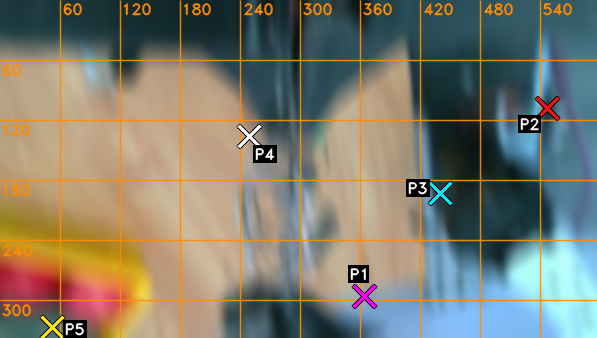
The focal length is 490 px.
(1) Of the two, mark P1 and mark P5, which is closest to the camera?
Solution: Mark P5
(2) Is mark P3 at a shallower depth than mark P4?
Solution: Nope
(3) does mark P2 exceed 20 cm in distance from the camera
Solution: Yep
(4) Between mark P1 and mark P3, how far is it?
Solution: 21.3 cm
